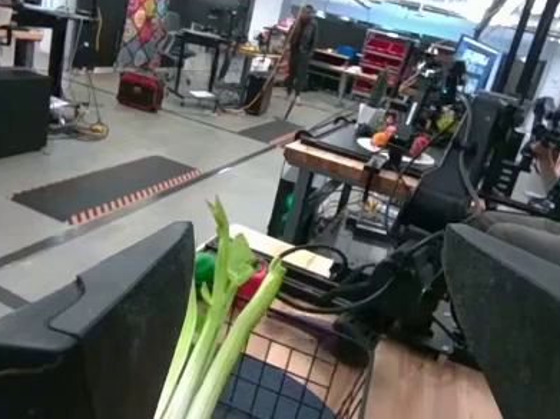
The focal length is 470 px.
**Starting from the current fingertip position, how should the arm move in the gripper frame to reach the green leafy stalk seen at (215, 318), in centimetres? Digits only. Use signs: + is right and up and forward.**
(-8.7, -26.5, 31.0)

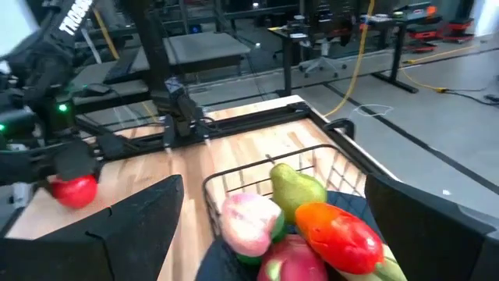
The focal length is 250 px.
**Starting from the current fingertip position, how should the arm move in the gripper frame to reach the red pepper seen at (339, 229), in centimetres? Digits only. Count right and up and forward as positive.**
(7.6, -12.0, 11.3)

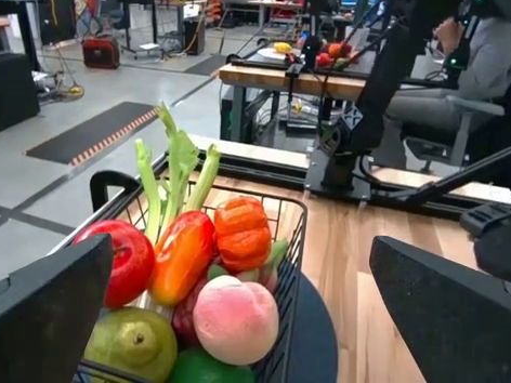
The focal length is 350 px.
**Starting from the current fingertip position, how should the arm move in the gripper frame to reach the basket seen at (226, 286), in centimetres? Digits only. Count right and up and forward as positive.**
(-0.3, -12.7, 16.2)

